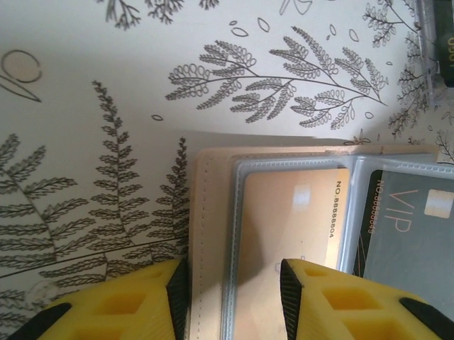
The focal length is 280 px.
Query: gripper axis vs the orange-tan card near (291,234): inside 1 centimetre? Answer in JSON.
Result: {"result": false}
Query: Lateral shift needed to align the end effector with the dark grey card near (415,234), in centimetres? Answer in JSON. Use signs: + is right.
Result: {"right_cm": 7.3}
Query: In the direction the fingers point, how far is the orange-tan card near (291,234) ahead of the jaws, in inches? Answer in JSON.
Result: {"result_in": 0.5}
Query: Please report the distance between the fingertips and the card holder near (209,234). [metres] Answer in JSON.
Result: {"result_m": 0.017}
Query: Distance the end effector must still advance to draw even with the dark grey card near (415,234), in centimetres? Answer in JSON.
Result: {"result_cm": 1.9}
